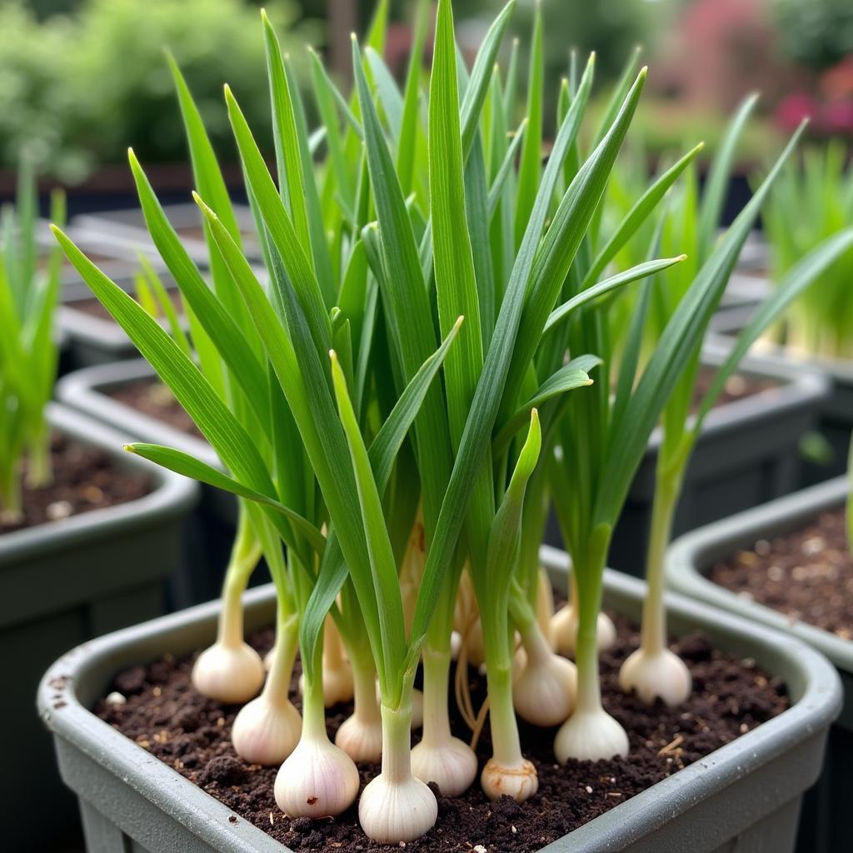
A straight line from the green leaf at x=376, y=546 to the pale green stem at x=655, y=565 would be 0.186 m long.
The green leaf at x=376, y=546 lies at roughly 0.717 m from the camera.
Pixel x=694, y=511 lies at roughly 1.195 m from the camera.
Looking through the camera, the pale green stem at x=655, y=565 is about 0.845 m away.
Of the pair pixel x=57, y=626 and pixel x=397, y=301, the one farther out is pixel x=57, y=626.
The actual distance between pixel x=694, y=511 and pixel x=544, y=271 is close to 0.509 m.
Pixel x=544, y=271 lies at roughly 0.720 m from the camera.
